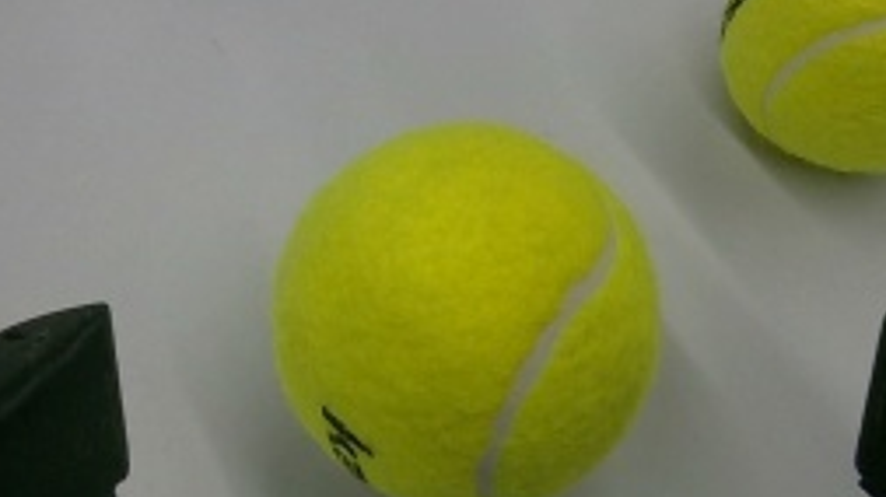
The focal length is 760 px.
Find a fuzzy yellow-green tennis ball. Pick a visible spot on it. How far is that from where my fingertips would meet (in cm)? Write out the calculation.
Where the fingertips would meet: pixel (486, 330), depth ≈ 11.2 cm
Fuzzy yellow-green tennis ball: pixel (467, 299), depth ≈ 10.3 cm
Ahead = object depth - fingertip depth = 10.3 - 11.2 = -0.9 cm
Right of the fingertips ≈ -0.3 cm
Down from the fingertips ≈ -0.5 cm
Distance = √(ahead² + right² + down²) = √((-0.9)² + (-0.3)² + (-0.5)²) = 1.1 cm
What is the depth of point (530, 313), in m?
0.103
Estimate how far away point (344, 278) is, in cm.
10.8
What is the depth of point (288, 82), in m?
0.198
